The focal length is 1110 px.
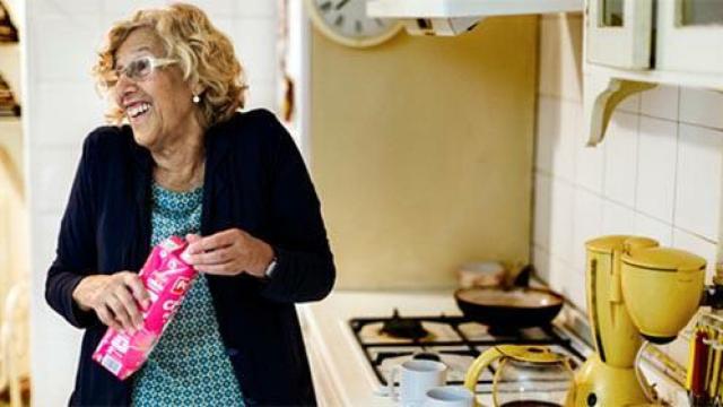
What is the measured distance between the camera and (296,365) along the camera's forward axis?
194 centimetres

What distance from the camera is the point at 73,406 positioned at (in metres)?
1.94

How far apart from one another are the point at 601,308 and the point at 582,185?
869 mm

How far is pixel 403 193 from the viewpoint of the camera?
2.77m

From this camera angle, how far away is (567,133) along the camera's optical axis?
8.43ft

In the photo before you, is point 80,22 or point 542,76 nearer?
point 80,22

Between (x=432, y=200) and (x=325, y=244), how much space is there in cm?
88

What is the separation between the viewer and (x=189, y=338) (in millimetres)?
1864

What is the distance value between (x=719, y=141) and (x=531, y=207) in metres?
1.07

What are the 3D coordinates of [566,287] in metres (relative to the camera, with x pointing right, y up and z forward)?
(0.47, -0.19, 2.56)

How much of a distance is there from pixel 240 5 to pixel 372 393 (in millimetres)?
875

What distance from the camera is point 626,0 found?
4.62 feet

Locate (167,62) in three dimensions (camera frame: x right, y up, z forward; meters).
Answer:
(-0.32, 0.24, 1.86)

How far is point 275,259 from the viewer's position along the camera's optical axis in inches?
71.0

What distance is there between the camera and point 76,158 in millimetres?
2301

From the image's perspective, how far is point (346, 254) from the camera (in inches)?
110

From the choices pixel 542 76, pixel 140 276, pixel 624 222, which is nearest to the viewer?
pixel 140 276

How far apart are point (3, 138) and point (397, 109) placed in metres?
1.02

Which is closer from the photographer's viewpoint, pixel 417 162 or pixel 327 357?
pixel 327 357

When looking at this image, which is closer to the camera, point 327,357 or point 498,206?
point 327,357

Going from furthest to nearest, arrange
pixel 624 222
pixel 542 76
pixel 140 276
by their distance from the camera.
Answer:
1. pixel 542 76
2. pixel 624 222
3. pixel 140 276

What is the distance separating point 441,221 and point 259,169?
966 mm

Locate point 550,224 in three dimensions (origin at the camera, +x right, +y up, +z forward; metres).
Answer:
(0.46, -0.05, 2.69)
